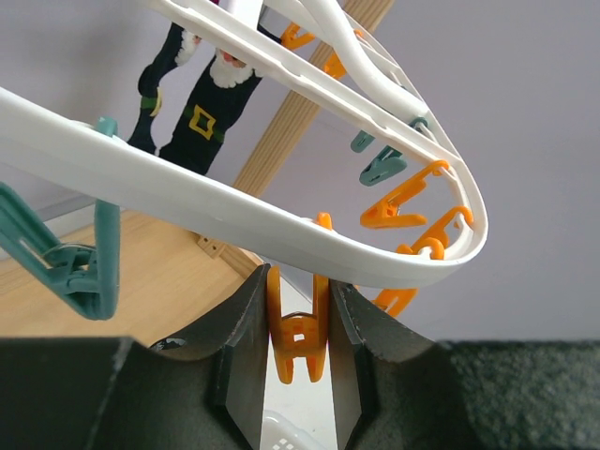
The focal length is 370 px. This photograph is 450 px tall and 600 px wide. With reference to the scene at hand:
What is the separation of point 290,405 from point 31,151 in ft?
1.87

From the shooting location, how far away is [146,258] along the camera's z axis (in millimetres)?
608

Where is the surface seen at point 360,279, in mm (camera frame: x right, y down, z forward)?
(24, 12, 115)

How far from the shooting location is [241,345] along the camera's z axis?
3.00 inches

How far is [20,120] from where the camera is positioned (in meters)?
0.07

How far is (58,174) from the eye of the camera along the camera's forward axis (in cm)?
8.0

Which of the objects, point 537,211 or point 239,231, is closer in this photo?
point 239,231

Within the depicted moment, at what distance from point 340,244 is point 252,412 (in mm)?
49

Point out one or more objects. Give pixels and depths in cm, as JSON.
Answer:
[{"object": "orange peg", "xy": [298, 339], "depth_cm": 12.8}]

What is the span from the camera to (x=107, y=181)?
81 millimetres

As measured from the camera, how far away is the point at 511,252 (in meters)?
0.61

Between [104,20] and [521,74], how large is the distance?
1.853 feet

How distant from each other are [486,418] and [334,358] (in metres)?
0.08

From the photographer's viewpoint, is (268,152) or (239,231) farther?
(268,152)

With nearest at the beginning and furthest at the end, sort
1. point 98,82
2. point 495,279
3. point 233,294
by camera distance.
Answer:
point 233,294, point 98,82, point 495,279

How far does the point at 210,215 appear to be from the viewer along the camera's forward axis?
91mm

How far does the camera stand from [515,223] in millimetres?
591

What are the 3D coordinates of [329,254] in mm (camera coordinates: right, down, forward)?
(13, 4, 105)
